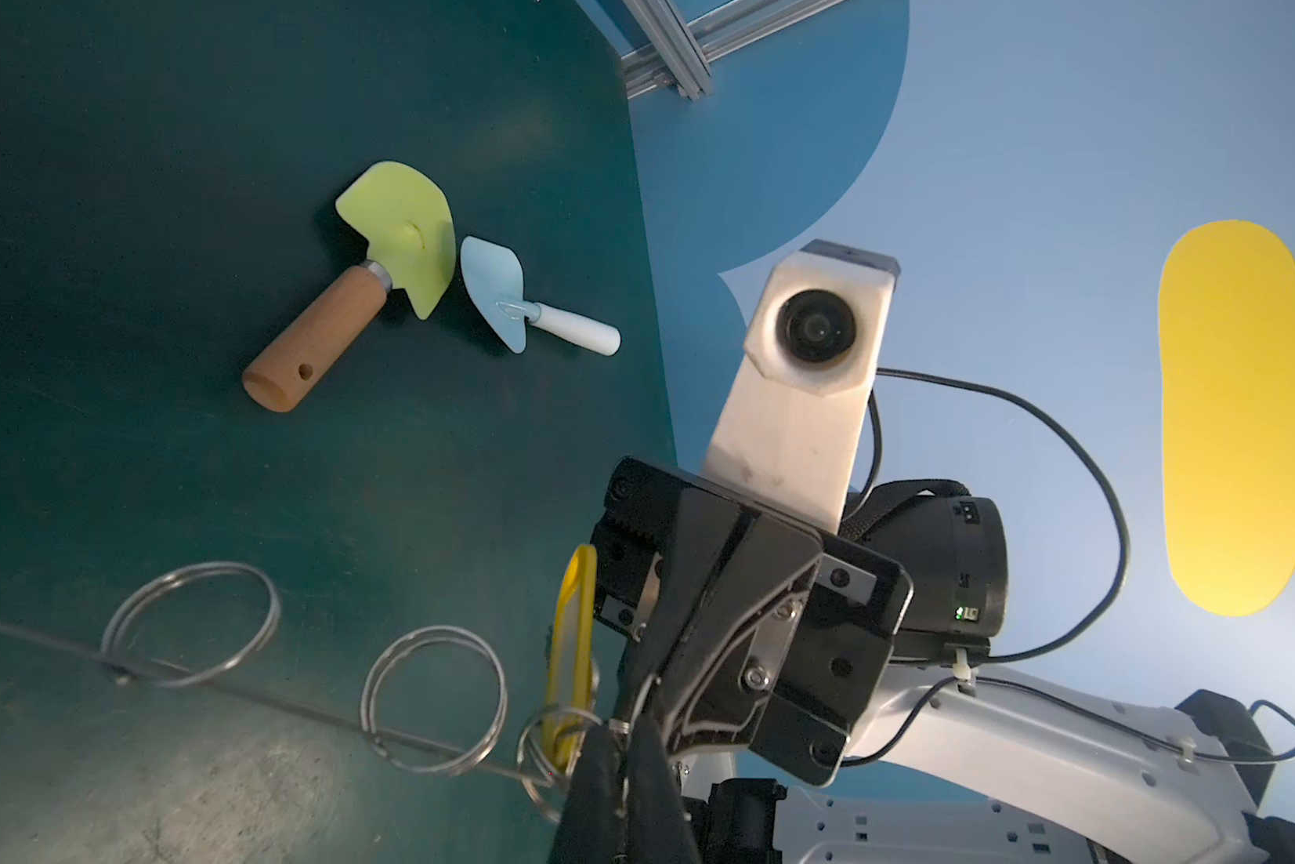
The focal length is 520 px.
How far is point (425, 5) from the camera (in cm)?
34.4
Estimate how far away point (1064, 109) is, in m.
0.52
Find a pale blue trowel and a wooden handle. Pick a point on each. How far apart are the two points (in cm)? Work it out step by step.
Pale blue trowel: at (489, 264), depth ~ 36.1 cm
Wooden handle: at (291, 365), depth ~ 22.2 cm
Gap in the image plane ~ 9.7 cm
Depth gap = 36.1 - 22.2 = 13.9 cm
Distance = sqrt(gap in the image plane**2 + depth gap**2) = sqrt(9.7**2 + 13.9**2) = 16.9 cm
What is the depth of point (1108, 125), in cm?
51.3
